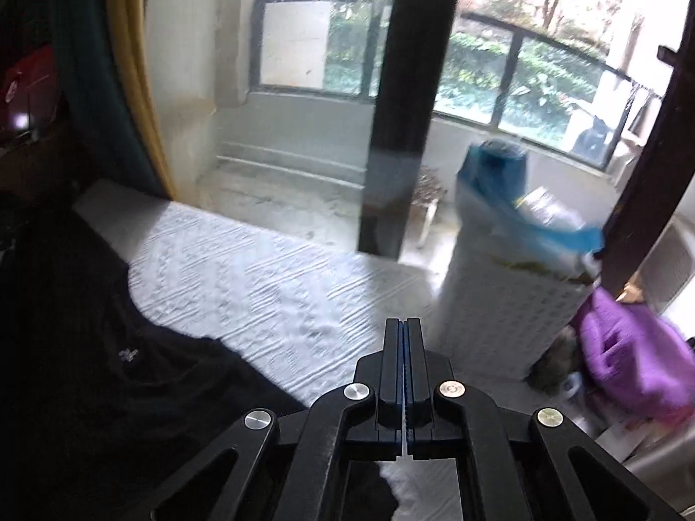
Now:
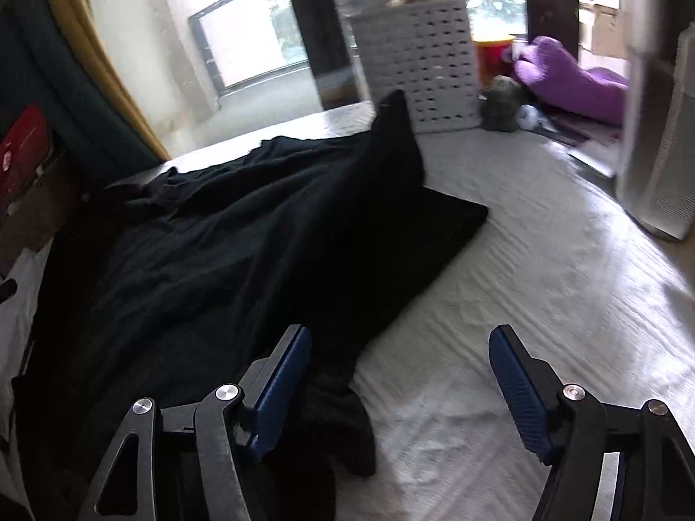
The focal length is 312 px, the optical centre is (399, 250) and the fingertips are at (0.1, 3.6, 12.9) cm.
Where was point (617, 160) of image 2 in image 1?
[621, 456]
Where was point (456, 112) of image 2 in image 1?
[511, 366]
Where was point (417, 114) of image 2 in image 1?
[476, 355]
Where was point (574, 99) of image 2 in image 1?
[621, 395]
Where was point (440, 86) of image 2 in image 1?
[513, 347]
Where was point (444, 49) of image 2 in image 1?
[538, 325]
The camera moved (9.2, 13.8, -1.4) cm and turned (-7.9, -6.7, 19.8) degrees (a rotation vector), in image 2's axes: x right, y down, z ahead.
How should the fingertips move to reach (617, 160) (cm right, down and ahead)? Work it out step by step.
Match in image 1: (621, 456)
Lens distortion: too large to triangulate
Depth by eye ≈ 17.1 cm
Right of the camera ≈ 15.1 cm
Down from the camera ≈ -6.3 cm
Offset = (right, down, depth) − fingertips = (15.1, -6.3, 17.1) − (0.1, 3.6, 12.9) = (15.0, -9.9, 4.2) cm
Between the fingers? no
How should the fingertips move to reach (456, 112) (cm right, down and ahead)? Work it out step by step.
Match in image 1: (511, 366)
Lens distortion: too large to triangulate
Depth by eye ≈ 24.0 cm
Right of the camera ≈ 4.8 cm
Down from the camera ≈ -11.6 cm
Offset = (right, down, depth) − fingertips = (4.8, -11.6, 24.0) − (0.1, 3.6, 12.9) = (4.7, -15.2, 11.1) cm
Between the fingers? no
